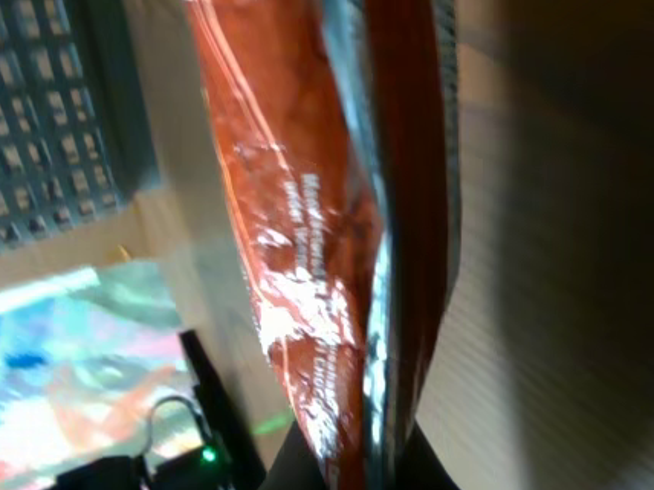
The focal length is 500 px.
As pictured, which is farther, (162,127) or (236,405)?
(236,405)

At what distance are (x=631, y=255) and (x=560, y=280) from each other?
0.049 feet

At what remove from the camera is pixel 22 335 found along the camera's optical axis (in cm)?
94.4

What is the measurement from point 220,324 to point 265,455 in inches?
4.70

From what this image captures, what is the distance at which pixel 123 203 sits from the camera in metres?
0.51

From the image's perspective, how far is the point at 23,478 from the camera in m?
1.06

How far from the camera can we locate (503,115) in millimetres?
85

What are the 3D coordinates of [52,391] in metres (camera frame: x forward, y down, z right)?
(1.015, 0.297, -0.554)

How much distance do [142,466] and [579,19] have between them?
1.786 ft

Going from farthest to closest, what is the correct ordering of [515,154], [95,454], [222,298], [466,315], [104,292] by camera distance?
[95,454]
[104,292]
[222,298]
[466,315]
[515,154]

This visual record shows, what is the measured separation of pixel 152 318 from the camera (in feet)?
3.45

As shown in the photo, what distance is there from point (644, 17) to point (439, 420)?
0.358ft

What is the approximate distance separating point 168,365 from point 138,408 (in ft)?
0.40

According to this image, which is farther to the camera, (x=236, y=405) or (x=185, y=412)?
(x=185, y=412)

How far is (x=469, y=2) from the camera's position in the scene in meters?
0.09

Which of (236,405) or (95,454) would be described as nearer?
(236,405)

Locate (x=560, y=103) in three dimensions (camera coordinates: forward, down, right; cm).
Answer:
(7.5, -2.2, 3.6)

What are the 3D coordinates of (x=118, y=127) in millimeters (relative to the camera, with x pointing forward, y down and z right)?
(466, -110, -194)

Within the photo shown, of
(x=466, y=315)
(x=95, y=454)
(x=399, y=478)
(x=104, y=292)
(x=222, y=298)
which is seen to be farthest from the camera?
(x=95, y=454)

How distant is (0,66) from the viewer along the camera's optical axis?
0.39m

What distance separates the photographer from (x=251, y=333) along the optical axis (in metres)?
0.34

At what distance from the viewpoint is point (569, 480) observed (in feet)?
0.32

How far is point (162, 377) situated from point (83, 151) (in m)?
0.78
